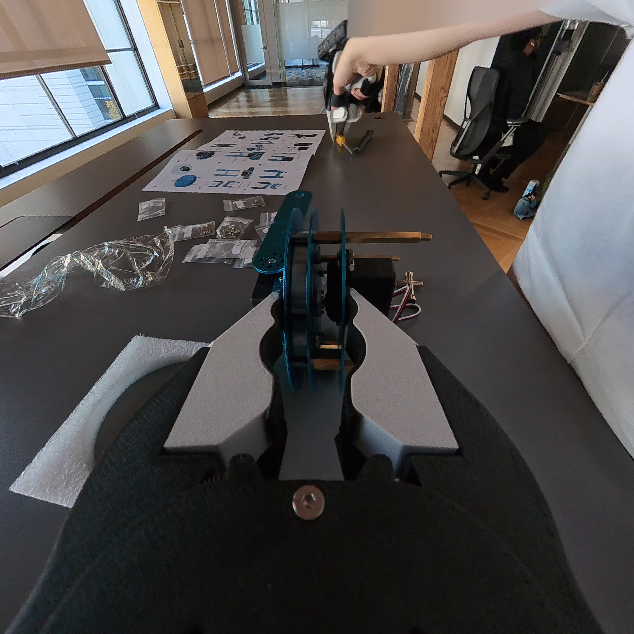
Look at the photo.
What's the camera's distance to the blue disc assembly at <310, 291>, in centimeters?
12.9 centimetres.
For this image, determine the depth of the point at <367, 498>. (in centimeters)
5.1 centimetres.
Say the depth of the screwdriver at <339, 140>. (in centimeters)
61.7 centimetres.
